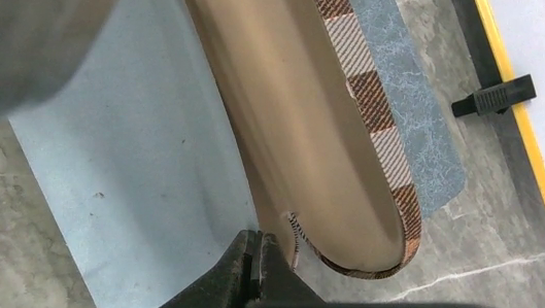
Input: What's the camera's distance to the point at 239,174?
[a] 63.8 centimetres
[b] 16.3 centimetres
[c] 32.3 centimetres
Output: b
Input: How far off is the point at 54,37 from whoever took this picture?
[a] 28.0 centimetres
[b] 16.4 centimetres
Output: b
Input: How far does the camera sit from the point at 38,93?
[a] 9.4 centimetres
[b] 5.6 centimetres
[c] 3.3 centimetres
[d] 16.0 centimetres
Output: d
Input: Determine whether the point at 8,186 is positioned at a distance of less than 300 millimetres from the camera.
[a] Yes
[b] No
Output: a
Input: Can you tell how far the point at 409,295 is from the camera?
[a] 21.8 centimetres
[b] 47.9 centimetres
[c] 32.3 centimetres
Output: a
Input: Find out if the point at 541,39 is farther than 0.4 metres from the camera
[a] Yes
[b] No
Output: b
